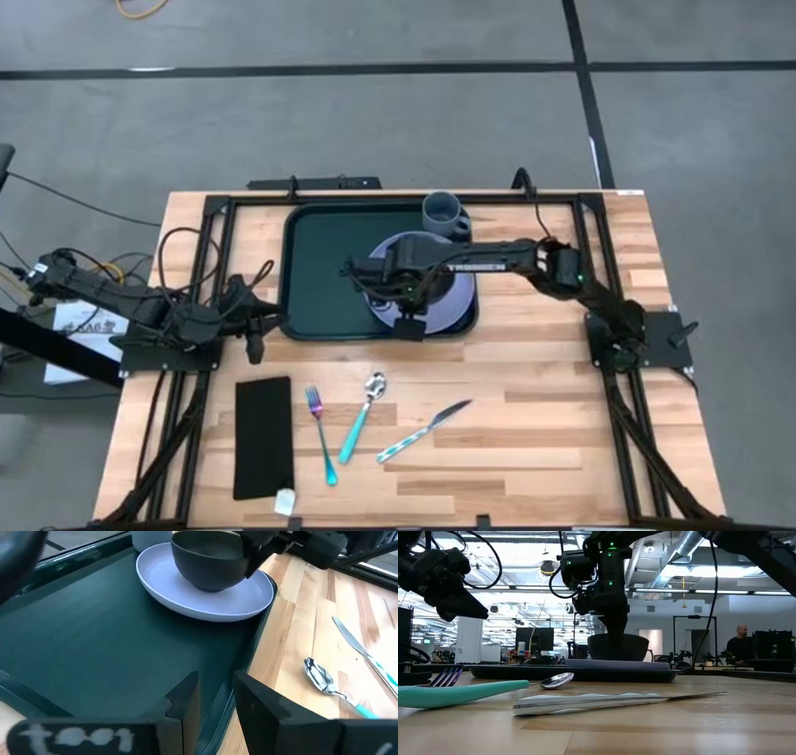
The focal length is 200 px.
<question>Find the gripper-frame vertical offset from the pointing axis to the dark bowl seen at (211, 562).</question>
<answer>Up: 6.8 cm</answer>
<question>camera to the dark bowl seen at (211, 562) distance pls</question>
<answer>Approx. 28.1 cm</answer>
